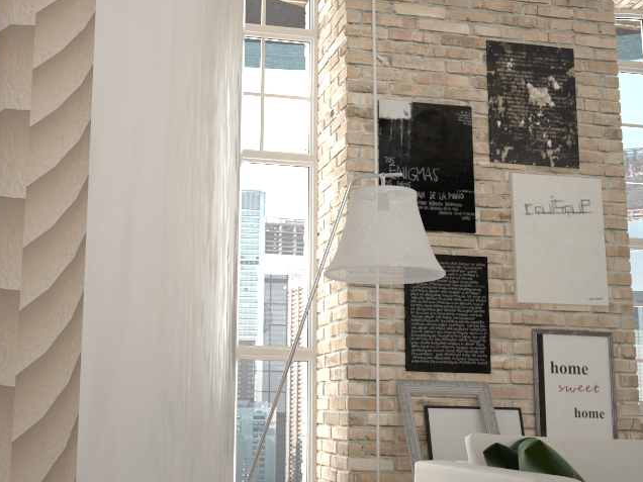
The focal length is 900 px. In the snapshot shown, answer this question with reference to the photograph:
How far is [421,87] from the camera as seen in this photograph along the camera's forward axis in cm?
551

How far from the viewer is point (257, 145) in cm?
590

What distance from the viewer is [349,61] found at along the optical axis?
5.41 meters

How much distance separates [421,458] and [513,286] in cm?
120

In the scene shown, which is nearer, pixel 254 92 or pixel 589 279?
pixel 589 279

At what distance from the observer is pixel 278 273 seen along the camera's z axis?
5779mm

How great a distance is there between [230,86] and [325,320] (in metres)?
5.39

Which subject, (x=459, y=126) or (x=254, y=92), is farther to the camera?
(x=254, y=92)

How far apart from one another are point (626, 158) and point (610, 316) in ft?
5.08

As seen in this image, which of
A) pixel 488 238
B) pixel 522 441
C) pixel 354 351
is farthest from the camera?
pixel 488 238

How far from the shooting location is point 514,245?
5462mm

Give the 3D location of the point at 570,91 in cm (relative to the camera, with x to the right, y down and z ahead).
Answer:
(154, -93, 576)

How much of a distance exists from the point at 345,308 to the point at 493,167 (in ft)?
4.19

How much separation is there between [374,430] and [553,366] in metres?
1.16

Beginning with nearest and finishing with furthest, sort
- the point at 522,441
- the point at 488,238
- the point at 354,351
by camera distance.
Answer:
the point at 522,441
the point at 354,351
the point at 488,238

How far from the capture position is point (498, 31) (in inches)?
225

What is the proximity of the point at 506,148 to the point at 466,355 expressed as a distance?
4.23ft

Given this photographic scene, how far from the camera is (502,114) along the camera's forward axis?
221 inches

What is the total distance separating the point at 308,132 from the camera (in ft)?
19.7

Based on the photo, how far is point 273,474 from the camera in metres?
5.54

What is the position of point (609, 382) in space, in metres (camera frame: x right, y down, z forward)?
(1.68, 0.83, 5.47)

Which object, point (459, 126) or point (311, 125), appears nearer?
point (459, 126)

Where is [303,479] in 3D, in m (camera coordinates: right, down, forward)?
(-0.11, 1.47, 5.59)
